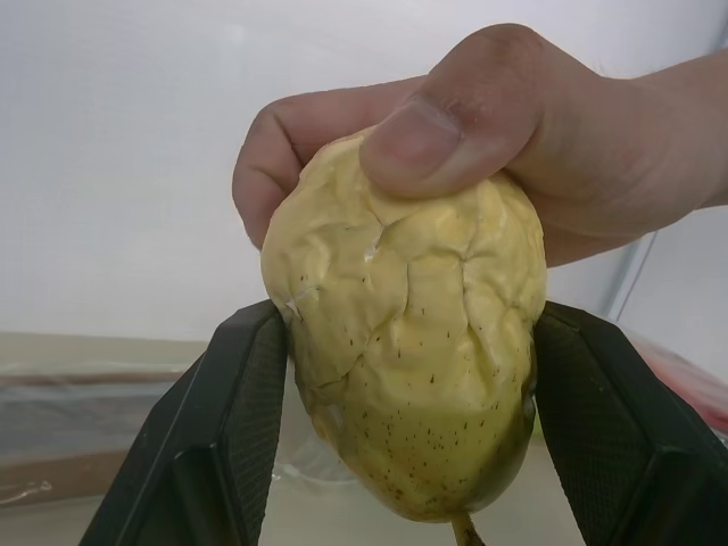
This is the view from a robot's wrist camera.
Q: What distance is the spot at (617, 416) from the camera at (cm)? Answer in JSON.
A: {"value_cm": 6.5}
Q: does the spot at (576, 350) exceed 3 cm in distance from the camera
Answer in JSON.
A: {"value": true}
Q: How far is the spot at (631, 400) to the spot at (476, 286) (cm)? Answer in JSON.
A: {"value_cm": 2.9}
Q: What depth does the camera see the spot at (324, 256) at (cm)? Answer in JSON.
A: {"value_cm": 8.3}
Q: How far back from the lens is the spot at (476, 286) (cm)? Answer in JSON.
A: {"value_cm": 7.7}
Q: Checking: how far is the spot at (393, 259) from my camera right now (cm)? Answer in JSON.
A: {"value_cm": 7.8}
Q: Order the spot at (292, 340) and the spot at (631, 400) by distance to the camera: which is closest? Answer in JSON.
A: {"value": "spot at (631, 400)"}
